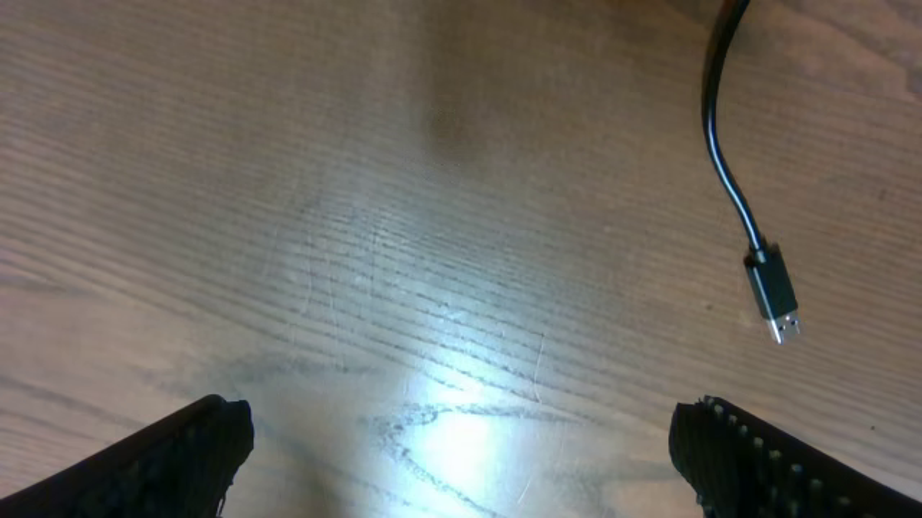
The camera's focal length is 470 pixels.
Measured left/right from the fingertips, the small plug sits 142 millimetres to the right.
